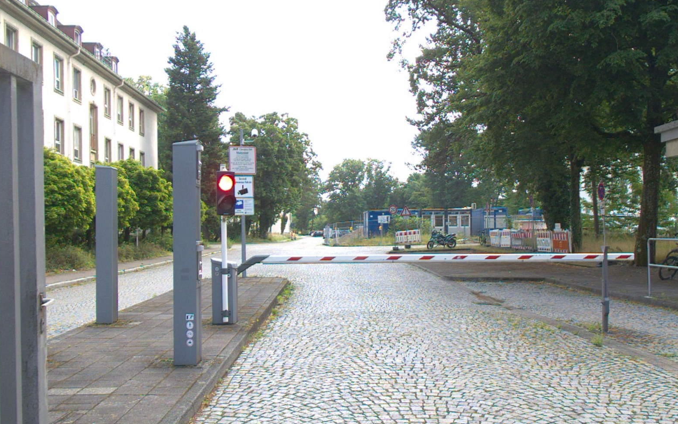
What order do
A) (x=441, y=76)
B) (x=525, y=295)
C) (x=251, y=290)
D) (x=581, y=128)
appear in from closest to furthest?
1. (x=251, y=290)
2. (x=525, y=295)
3. (x=581, y=128)
4. (x=441, y=76)

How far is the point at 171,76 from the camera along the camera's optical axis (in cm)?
5979

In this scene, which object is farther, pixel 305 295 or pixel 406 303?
pixel 305 295

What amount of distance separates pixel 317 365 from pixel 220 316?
9.41 feet

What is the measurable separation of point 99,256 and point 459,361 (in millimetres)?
5427

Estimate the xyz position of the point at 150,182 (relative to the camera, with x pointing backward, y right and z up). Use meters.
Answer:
(-37.56, -10.10, 1.50)

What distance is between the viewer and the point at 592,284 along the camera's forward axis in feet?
55.6

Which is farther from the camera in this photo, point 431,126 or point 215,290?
point 431,126

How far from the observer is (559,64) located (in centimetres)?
2160

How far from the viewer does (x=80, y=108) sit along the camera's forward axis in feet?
145

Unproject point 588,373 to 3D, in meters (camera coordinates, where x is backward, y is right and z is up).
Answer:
(-7.23, 2.60, -1.60)

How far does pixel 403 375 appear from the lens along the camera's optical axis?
715cm

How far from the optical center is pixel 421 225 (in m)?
57.7

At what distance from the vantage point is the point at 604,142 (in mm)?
23978

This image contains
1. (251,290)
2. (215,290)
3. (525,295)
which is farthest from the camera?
(525,295)

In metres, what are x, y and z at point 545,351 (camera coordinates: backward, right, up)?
(-8.49, 2.51, -1.62)

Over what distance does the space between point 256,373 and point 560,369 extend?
323 cm

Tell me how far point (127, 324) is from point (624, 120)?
55.2 ft

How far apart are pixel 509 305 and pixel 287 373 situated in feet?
28.4

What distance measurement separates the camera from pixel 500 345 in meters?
8.95

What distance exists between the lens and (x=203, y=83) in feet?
200

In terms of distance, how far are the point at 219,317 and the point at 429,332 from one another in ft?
9.97

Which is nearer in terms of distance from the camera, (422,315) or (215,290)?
(215,290)
